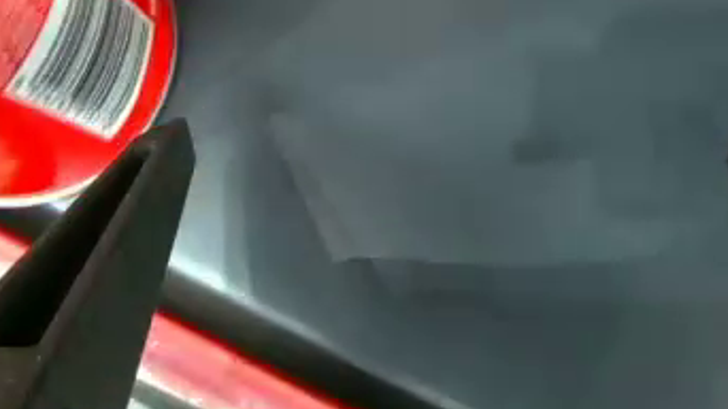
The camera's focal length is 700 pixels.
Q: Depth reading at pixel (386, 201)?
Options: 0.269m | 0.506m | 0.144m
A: 0.144m
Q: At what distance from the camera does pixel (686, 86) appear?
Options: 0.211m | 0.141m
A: 0.141m
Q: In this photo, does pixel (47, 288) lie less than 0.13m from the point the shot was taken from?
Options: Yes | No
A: Yes
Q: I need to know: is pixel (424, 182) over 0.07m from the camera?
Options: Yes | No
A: Yes
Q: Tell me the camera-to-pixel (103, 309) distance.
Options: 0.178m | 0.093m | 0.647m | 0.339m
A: 0.093m
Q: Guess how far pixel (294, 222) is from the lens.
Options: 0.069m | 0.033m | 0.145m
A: 0.145m
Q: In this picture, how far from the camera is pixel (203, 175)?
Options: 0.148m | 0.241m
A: 0.148m
